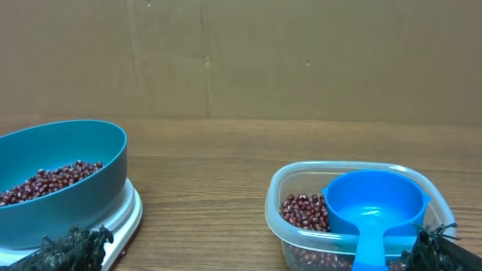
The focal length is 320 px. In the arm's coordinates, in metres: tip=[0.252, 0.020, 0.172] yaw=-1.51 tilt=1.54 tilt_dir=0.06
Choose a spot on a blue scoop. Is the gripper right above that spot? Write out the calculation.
Blue scoop: pixel (376, 200)
Where the gripper would land: below the image
Offset right in the image ≈ 0.117 m
Offset up in the image ≈ 0.191 m
Image right, in the arm's axes = (cos(yaw), sin(yaw)) = (cos(-1.51), sin(-1.51)) = (0.061, -0.998)
Image up, in the arm's axes = (-sin(yaw), cos(yaw)) = (0.998, 0.061)
Move = offset right × image right + offset up × image up = 0.117 × (0.061, -0.998) + 0.191 × (0.998, 0.061) = (0.198, -0.105) m
Goal = tip + move = (0.252, 0.020) + (0.198, -0.105) = (0.450, -0.085) m
Distance to move = √(0.198² + (-0.105)²) = 0.224 m
Lined up (within 0.02 m)? 0.224 ≥ 0.02, so no
